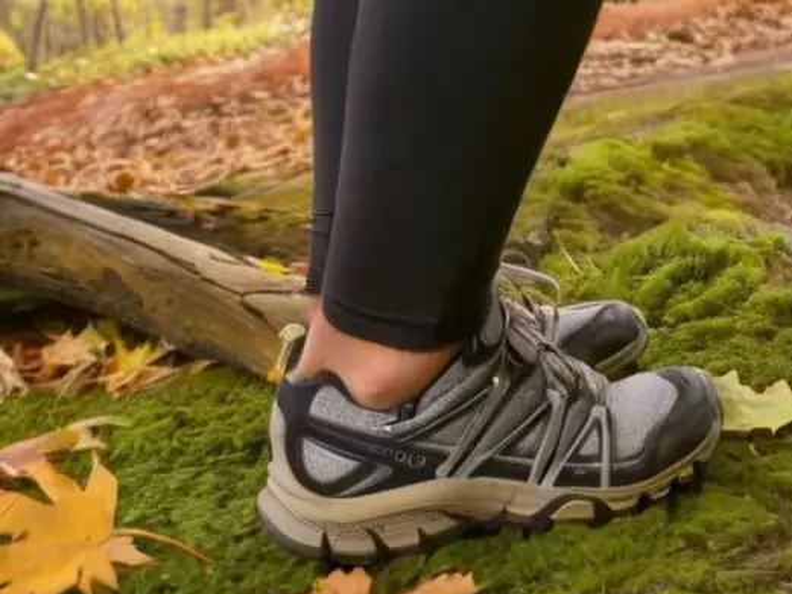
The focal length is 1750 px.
The gray and black hiking shoe @ (x=481, y=447) — depth? Give it in inches.
40.3in
The rubber outsole @ (x=462, y=524) — depth? Give it in inches.
40.9in
What would a ruler say the gray and black hiking shoe @ (x=481, y=447) is, lengthwise? Give it in inches.
10.5in
